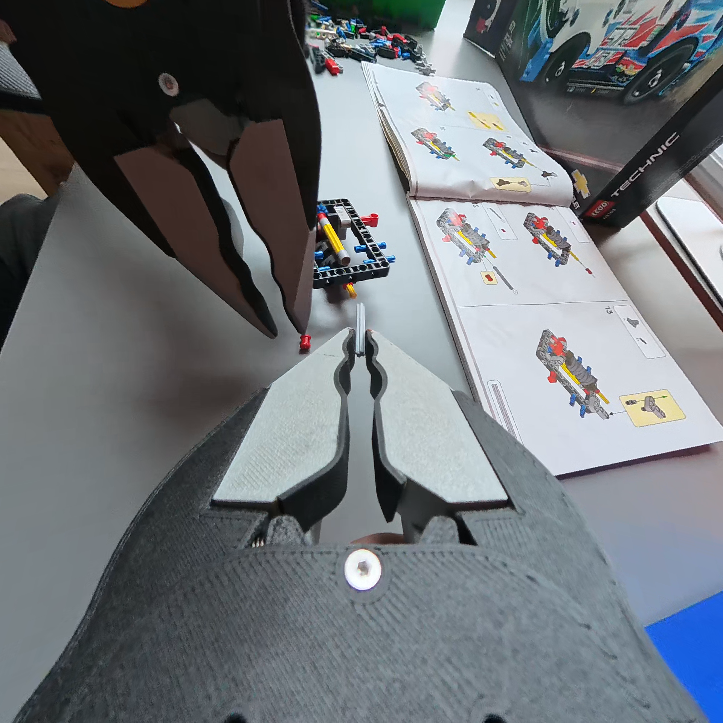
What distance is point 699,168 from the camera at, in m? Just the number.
0.290
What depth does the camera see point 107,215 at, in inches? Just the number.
8.9
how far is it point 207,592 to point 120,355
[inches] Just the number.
7.4
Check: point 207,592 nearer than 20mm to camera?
No.
